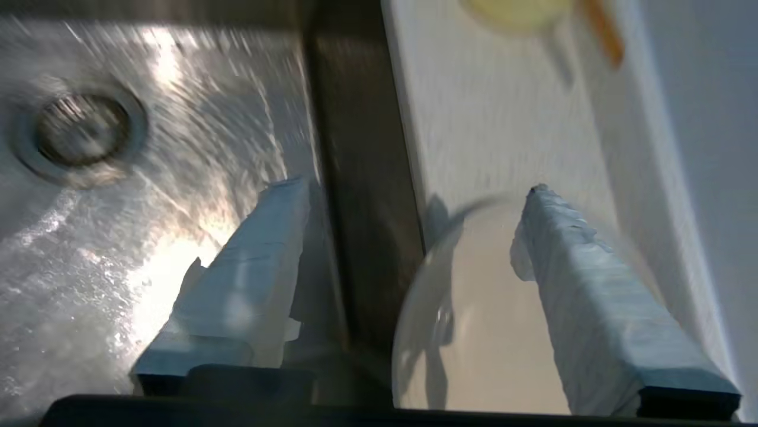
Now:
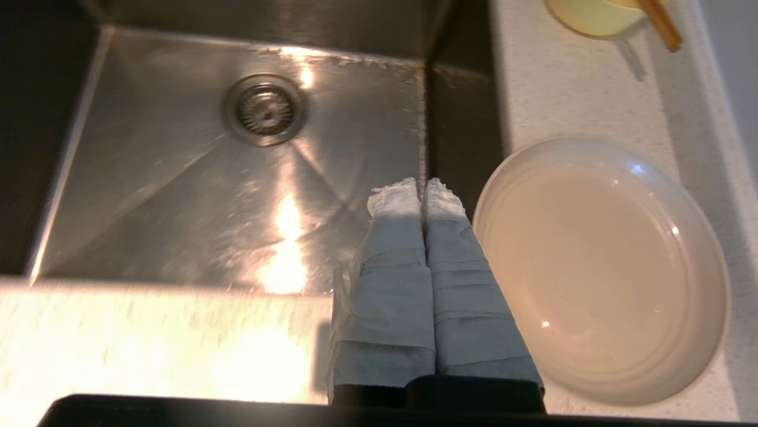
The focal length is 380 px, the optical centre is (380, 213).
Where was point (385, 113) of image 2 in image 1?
[260, 112]
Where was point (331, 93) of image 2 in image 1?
[179, 91]
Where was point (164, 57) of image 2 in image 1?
out of view
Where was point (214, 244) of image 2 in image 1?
[41, 338]
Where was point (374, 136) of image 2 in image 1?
[249, 146]
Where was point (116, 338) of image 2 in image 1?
out of view
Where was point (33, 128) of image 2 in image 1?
out of view
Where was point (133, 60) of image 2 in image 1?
out of view
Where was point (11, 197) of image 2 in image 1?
out of view
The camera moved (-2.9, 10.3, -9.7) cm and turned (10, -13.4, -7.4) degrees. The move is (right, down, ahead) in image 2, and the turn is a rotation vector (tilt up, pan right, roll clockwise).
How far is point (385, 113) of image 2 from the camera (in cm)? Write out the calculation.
Match in image 1: (260, 112)
Lens distortion: small
Without the rotation = (260, 112) rotated by (-10, 13.4, 7.4) degrees = (363, 175)
Parallax in y = 175 - 113 = 62 px
Pixels from centre = 175 - 213 = -38 px
Depth = (focal length · move down - pixels from centre · move ahead) / parallax = (380 · 10.3 - (-38) · (-9.7)) / 62 = (3914 - 368.6) / 62 = 3545.4 / 62 = 57.2 cm
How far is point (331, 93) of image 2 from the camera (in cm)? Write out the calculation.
Match in image 1: (179, 91)
Lens distortion: small
Without the rotation = (179, 91) rotated by (-10, 13.4, 7.4) degrees = (298, 152)
Parallax in y = 152 - 93 = 59 px
Pixels from centre = 152 - 213 = -61 px
Depth = (focal length · move down - pixels from centre · move ahead) / parallax = (380 · 10.3 - (-61) · (-9.7)) / 59 = (3914 - 591.7) / 59 = 3322.3 / 59 = 56.3 cm
